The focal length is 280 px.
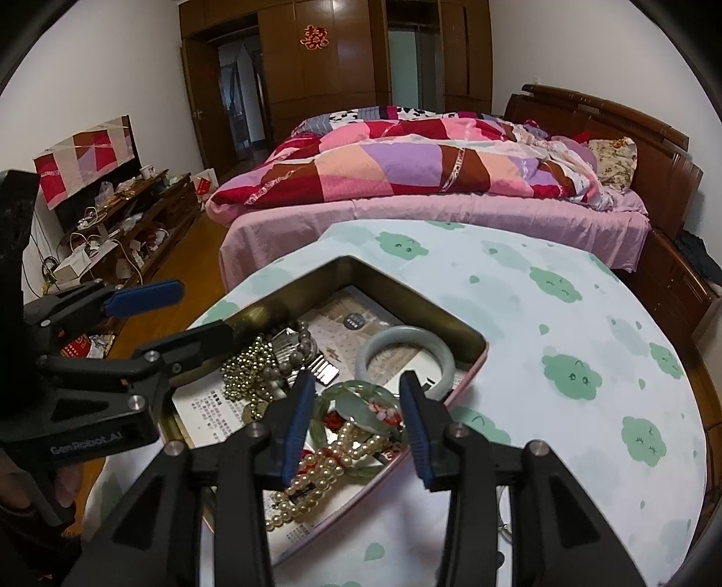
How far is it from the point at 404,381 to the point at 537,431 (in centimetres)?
13.5

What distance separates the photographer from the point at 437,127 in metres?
0.941

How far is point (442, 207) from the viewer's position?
768 mm

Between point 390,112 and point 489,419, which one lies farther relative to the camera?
point 390,112

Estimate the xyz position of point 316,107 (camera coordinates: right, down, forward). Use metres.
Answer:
(-0.396, -2.232, 2.473)

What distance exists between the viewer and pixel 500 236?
0.321 m

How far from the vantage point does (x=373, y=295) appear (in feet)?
0.815

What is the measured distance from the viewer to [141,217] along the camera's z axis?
1318 mm

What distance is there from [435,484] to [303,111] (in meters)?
3.354

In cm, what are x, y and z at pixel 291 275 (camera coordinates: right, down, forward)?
(-6.5, -3.5, 29.2)

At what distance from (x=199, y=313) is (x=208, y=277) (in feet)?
0.917

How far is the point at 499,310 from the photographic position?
23.9 centimetres

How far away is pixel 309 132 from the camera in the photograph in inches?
53.71

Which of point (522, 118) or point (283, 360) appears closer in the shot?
point (283, 360)

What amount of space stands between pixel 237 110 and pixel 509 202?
171.31 inches

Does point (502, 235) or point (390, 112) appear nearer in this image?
point (502, 235)

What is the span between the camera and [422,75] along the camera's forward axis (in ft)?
8.498
